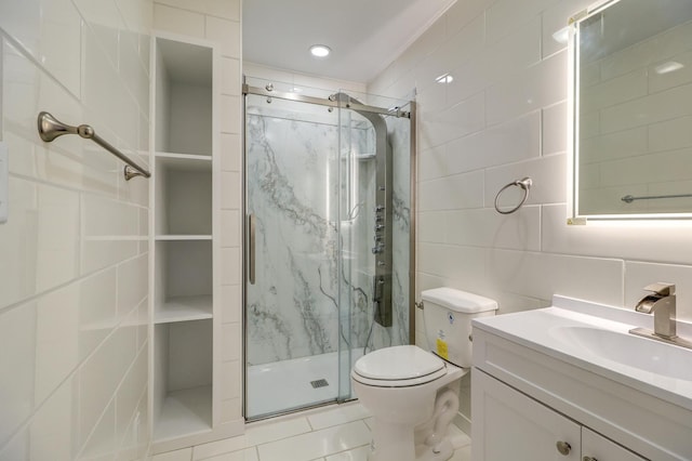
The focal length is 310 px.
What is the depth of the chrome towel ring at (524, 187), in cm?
133.4
